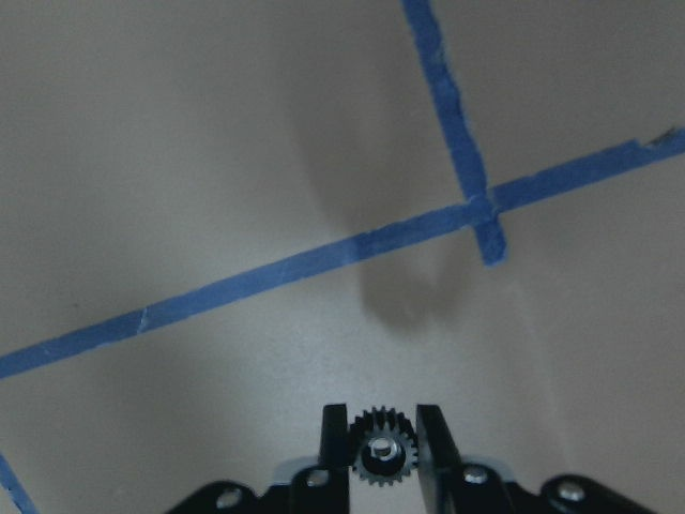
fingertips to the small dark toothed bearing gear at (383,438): 0.4 in
